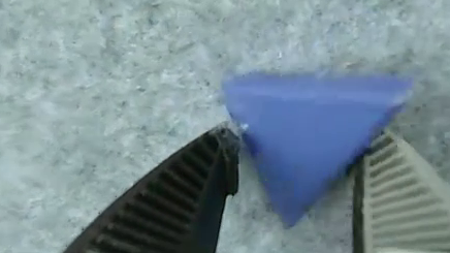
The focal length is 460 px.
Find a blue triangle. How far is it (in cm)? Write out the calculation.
Pixel: (309, 128)
Edges: (266, 73), (355, 160)
Size in pixels = sqrt((355 - 266)^2 + (160 - 73)^2) = 124 px
True size: about 2.9 cm
Depth = focal length * true size / size in pixels = 460 * 2.9 / 124 = 10.8 cm
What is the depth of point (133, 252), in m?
0.084
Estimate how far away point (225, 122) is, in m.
0.120
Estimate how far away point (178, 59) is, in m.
0.112
